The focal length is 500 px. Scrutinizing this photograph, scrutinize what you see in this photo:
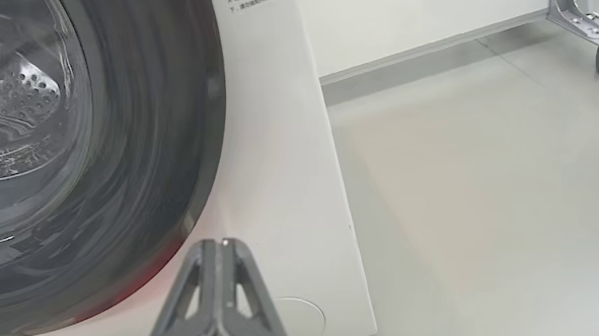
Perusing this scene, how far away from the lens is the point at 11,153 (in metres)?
0.43

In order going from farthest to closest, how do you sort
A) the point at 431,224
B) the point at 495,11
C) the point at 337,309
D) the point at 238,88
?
the point at 495,11, the point at 431,224, the point at 337,309, the point at 238,88

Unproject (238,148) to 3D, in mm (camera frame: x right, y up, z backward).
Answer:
(-52, 17, -435)

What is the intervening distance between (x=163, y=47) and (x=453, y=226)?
547mm

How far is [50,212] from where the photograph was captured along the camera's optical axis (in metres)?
0.42

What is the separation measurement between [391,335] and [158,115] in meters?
0.41

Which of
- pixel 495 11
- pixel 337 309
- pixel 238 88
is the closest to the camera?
pixel 238 88

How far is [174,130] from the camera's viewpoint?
38.8 centimetres

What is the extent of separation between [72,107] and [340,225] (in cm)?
26.9

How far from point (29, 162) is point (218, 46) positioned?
0.21 meters

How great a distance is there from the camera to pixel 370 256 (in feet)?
2.47

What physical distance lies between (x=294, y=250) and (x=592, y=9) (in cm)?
104.4

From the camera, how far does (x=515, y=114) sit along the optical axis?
976mm

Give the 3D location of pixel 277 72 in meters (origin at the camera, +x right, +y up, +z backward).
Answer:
(-0.019, 0.075, -0.414)

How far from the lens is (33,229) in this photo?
16.44 inches

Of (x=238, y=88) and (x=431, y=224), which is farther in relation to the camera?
(x=431, y=224)

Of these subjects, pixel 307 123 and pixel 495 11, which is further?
pixel 495 11

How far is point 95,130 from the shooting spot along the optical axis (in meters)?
0.40

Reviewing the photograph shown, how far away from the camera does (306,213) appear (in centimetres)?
48.5

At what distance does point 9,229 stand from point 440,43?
0.93 m

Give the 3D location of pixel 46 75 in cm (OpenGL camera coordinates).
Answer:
(-21.0, 7.8, -40.8)

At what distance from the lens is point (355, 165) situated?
97.3cm

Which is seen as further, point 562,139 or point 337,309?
point 562,139
